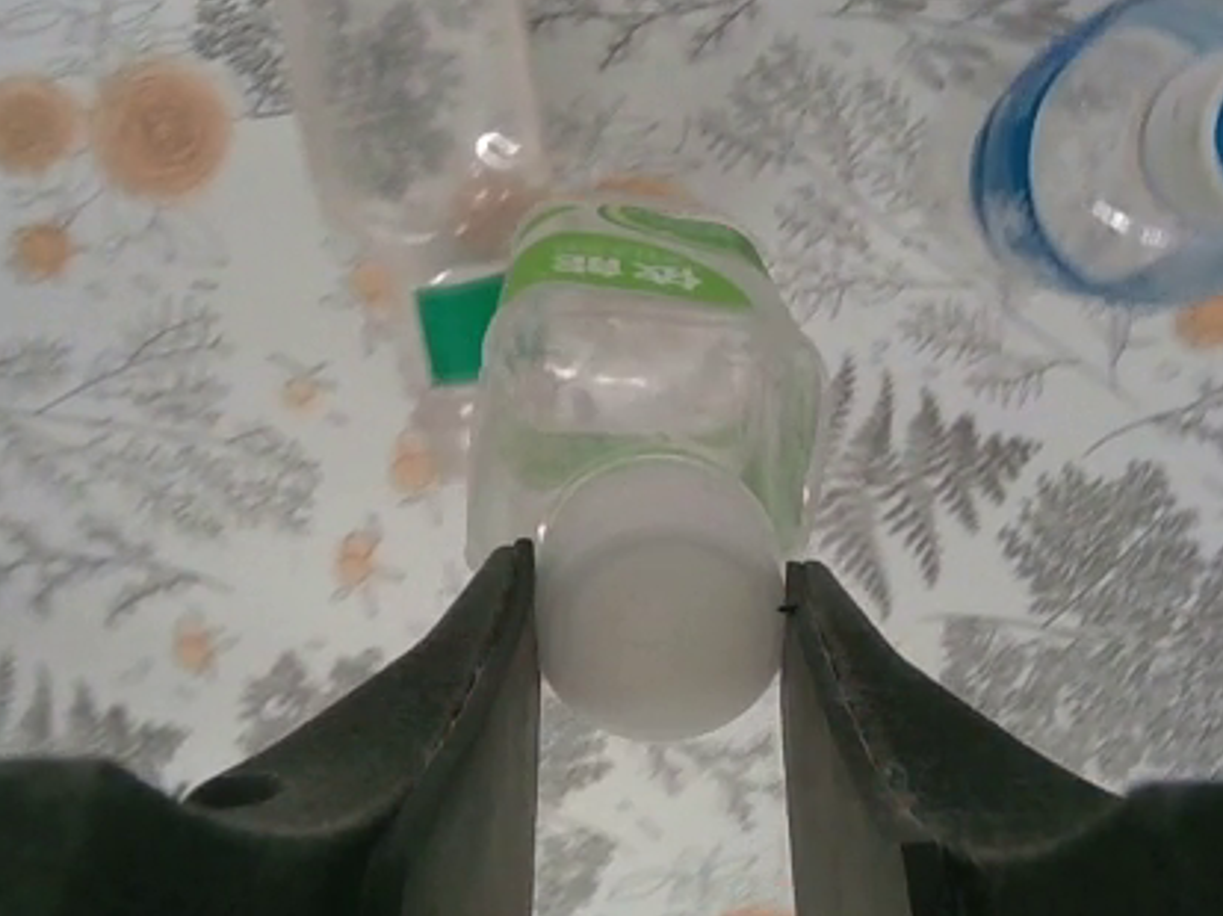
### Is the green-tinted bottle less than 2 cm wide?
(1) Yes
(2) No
2

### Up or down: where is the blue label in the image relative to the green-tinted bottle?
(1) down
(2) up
2

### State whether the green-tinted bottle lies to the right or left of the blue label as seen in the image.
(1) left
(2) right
1

